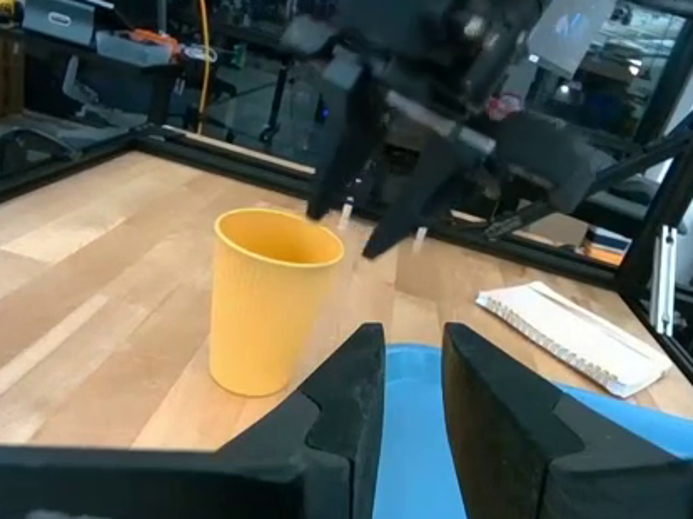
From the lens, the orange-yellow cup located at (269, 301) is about 335 millimetres away.
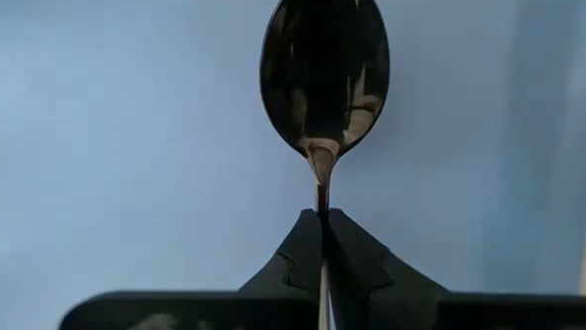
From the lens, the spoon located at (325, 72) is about 95 millimetres away.
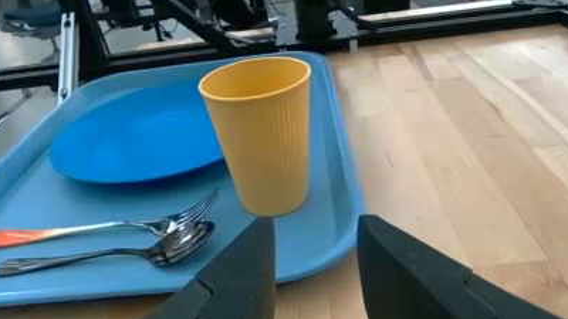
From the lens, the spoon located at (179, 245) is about 319 millimetres away.
